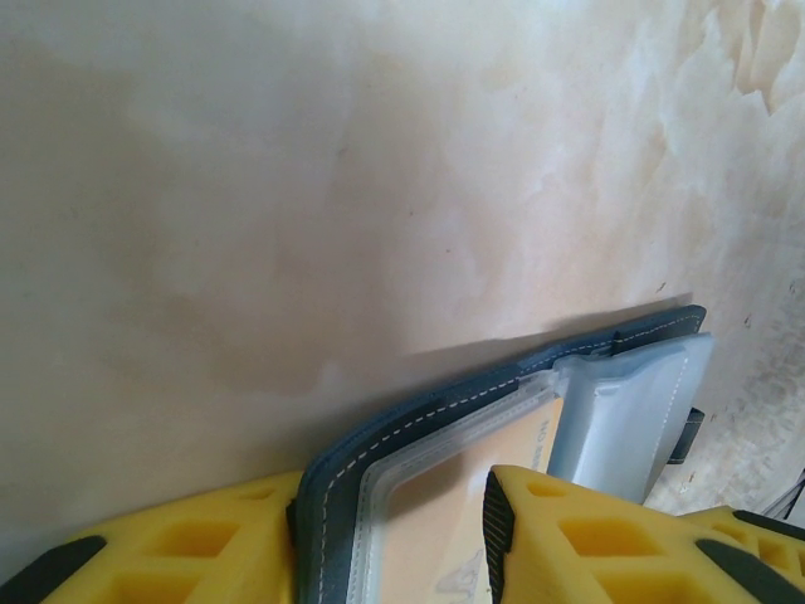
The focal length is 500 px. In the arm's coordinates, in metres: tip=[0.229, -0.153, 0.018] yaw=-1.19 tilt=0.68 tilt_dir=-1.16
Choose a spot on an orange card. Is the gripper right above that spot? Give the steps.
Orange card: pixel (440, 503)
Where the gripper would land: (398, 486)
Error right in the picture ~ 0.007 m
Error up in the picture ~ -0.005 m
Picture right, in the arm's axes = (cos(yaw), sin(yaw)) = (cos(-1.19), sin(-1.19)) = (0.372, -0.928)
Picture up, in the arm's axes = (-sin(yaw), cos(yaw)) = (0.928, 0.372)
Move = error right * picture right + error up * picture up = 0.007 * (0.372, -0.928) + (-0.005) * (0.928, 0.372) = (-0.002, -0.008) m
Goal = tip + move = (0.229, -0.153) + (-0.002, -0.008) = (0.227, -0.161) m
Length of the move = sqrt((-0.002)**2 + (-0.008)**2) = 0.008 m
Lined up (within 0.02 m)? 0.008 < 0.02, so yes
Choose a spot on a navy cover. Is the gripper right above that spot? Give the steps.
Navy cover: pixel (415, 422)
Where the gripper would land: (398, 486)
Error right in the picture ~ 0.003 m
Error up in the picture ~ 0.014 m
Picture right, in the arm's axes = (cos(yaw), sin(yaw)) = (cos(-1.19), sin(-1.19)) = (0.372, -0.928)
Picture up, in the arm's axes = (-sin(yaw), cos(yaw)) = (0.928, 0.372)
Move = error right * picture right + error up * picture up = 0.003 * (0.372, -0.928) + 0.014 * (0.928, 0.372) = (0.014, 0.002) m
Goal = tip + move = (0.229, -0.153) + (0.014, 0.002) = (0.243, -0.151) m
Length of the move = sqrt(0.014**2 + 0.002**2) = 0.014 m
Lined up (within 0.02 m)? 0.014 < 0.02, so yes
